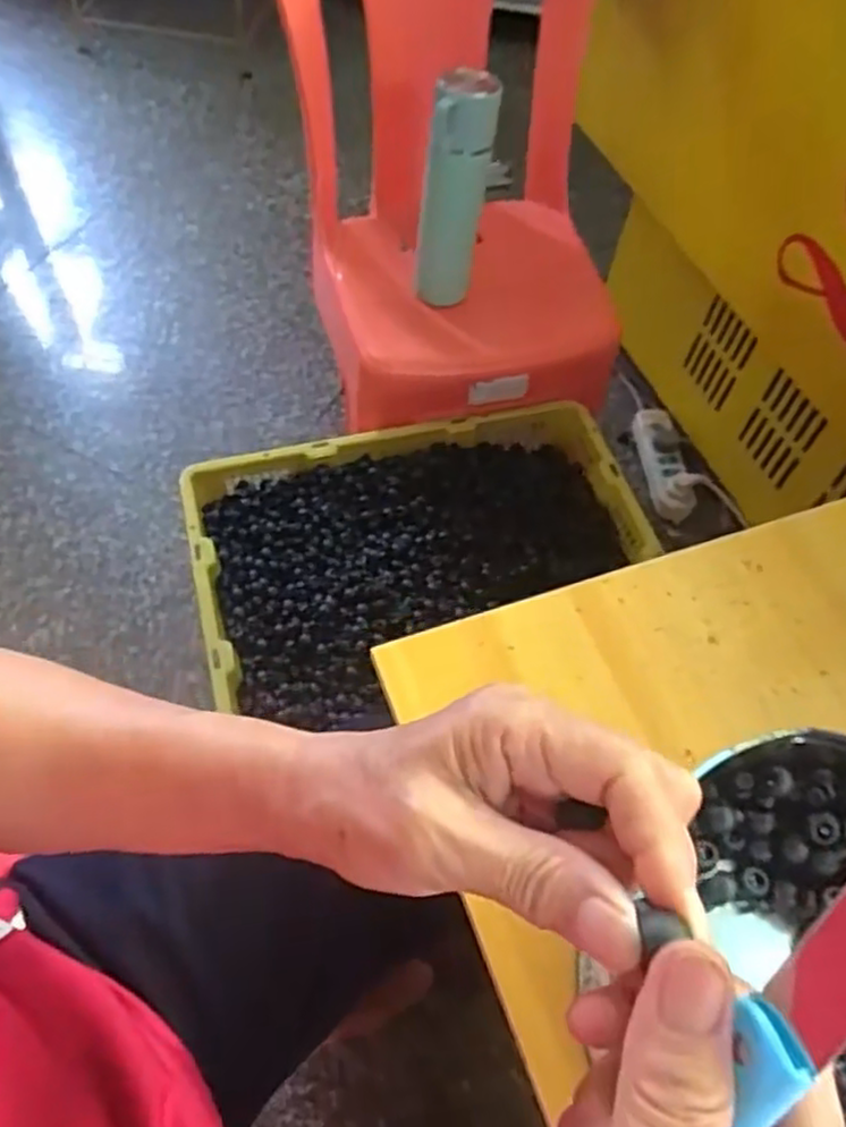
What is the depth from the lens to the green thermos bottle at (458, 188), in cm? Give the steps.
Edge pixels: (470, 68), (436, 308)
Real size across the view ≈ 26.3 cm
Size in pixels = √((470 − 436)² + (308 − 68)²) = 242 px
Focal length ≈ 780 px
Depth = focal length × real size / size in pixels = 780 × 26.3 / 242 = 84.8 cm
